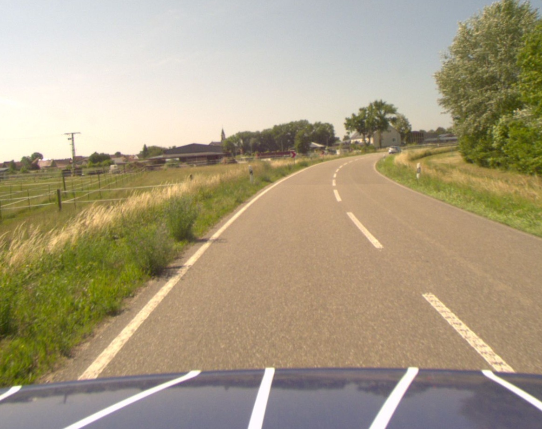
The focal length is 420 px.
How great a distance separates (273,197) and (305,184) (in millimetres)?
5361

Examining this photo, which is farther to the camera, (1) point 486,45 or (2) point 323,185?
(1) point 486,45

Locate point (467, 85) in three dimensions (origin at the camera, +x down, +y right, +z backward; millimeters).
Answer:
(-10812, 16555, -34246)

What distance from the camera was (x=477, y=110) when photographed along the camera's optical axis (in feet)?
112

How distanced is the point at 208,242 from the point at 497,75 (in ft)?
125

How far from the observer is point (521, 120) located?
89.2ft

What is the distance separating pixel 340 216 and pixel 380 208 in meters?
1.89

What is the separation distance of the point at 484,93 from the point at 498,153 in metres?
4.73

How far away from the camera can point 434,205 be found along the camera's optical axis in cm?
1249

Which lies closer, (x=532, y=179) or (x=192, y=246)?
(x=192, y=246)

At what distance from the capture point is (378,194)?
15545mm

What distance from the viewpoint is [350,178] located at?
23518mm

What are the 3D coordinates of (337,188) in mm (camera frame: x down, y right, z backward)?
(-1170, 2883, -18086)

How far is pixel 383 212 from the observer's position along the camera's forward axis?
11.2 meters

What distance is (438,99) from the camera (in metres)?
43.2

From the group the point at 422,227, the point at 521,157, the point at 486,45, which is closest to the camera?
the point at 422,227

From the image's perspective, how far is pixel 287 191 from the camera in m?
17.3

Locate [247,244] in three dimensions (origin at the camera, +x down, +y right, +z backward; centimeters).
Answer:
(52, -40, -772)

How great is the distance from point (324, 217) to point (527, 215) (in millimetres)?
4530

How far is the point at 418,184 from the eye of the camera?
16919mm

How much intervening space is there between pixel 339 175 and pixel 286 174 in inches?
143

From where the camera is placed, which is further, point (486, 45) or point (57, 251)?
point (486, 45)

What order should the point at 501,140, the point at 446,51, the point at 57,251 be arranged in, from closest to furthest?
the point at 57,251, the point at 501,140, the point at 446,51
